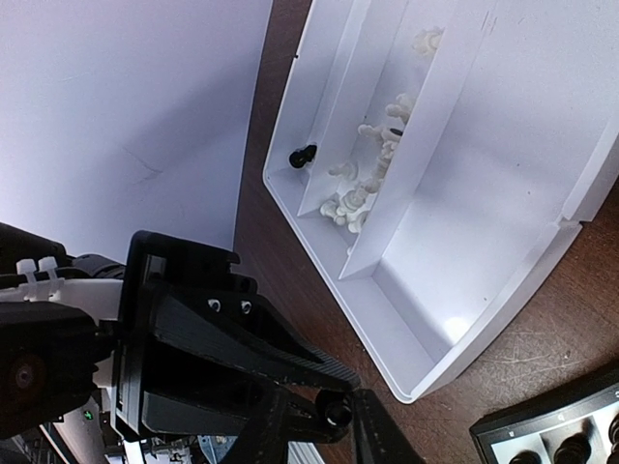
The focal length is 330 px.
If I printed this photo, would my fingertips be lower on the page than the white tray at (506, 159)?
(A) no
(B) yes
B
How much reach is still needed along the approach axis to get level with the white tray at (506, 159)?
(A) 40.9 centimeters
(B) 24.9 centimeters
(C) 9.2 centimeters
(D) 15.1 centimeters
C
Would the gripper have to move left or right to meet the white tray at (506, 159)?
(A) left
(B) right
B
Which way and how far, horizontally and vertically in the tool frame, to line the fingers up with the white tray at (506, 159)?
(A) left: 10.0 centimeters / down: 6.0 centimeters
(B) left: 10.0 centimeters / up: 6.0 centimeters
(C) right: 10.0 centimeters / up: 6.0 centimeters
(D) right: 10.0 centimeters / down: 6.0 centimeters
C
